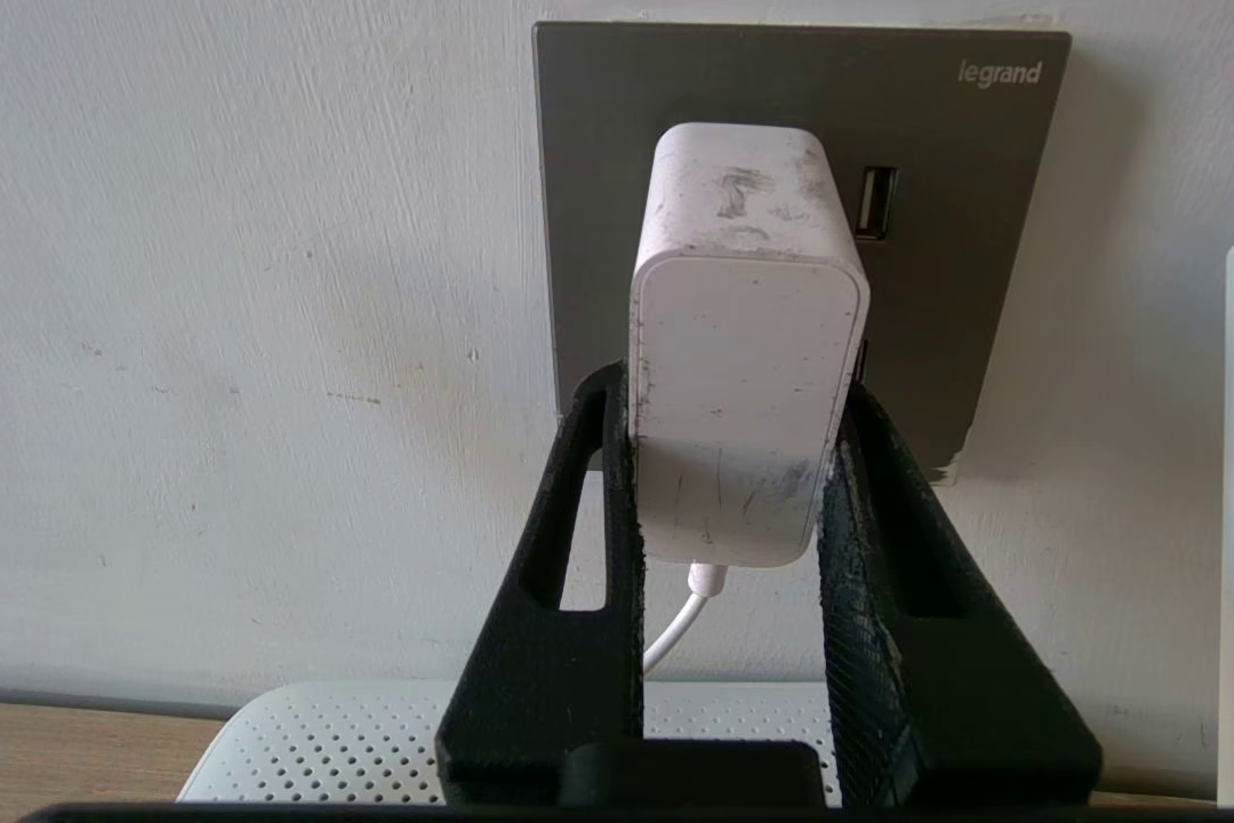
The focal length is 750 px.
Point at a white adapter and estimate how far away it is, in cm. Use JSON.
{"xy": [750, 287], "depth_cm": 9.8}
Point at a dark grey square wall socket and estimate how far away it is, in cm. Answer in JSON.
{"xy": [922, 101], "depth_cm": 13.0}
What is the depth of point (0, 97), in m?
0.16
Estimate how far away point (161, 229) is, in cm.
16.9
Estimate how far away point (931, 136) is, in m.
0.13
